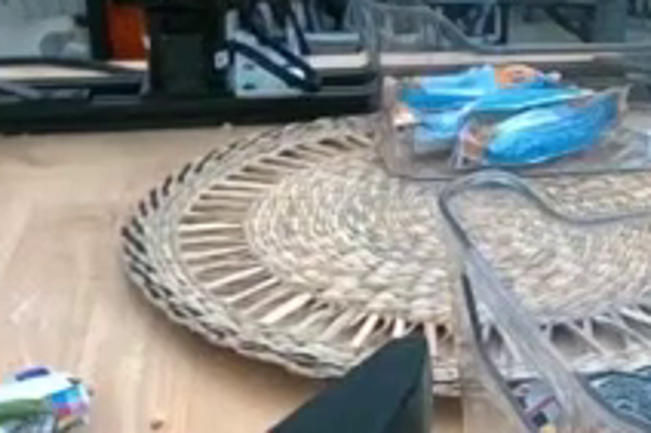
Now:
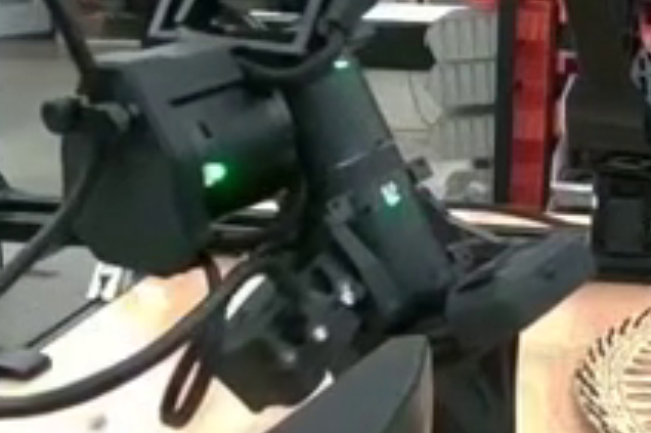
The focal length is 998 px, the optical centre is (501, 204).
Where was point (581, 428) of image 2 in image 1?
[125, 289]
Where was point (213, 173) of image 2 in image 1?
moved
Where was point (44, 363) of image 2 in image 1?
out of view
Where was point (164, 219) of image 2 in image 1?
moved
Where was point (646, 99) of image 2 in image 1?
out of view
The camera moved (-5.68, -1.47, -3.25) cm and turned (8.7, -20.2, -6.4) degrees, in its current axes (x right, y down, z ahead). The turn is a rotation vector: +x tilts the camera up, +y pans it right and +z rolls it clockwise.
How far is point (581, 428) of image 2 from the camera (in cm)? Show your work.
Same point in image 1: (125, 289)
Lens distortion: small
Corrected for the turn = (125, 289) rotated by (-8.7, 20.2, 6.4) degrees = (474, 413)
Disparity in x = 474 - 581 = -107 px
Pixels from centre = 474 - 501 = -27 px
Depth = (focal length * move right - pixels from centre * move ahead) / disparity = (998 * (-5.68) - (-27) * (-3.25)) / (-107) = (-5668.64 - 87.75) / (-107) = -5756.39 / (-107) = 53.8 cm
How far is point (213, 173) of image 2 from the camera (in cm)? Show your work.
Same point in image 1: it moved, so can't triangulate
Estimated depth: about 34.1 cm
